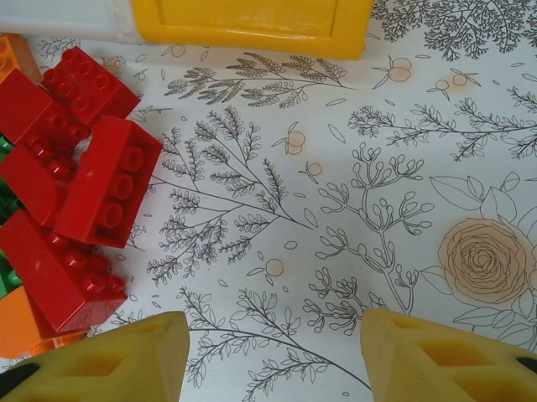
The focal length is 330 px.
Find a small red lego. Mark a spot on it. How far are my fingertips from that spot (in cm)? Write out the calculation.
Where the fingertips would meet: pixel (275, 325), depth ≈ 9.3 cm
Small red lego: pixel (109, 184), depth ≈ 15.9 cm
Ahead = object depth - fingertip depth = 15.9 - 9.3 = 6.6 cm
Right of the fingertips ≈ -8.0 cm
Down from the fingertips ≈ -4.3 cm
Straight-line distance = √(ahead² + right² + down²) = √(6.6² + (-8.0)² + (-4.3)²) = 11.2 cm
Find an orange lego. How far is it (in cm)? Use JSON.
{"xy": [15, 54], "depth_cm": 20.6}
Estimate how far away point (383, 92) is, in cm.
17.6
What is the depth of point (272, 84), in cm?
19.0
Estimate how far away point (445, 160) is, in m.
0.162
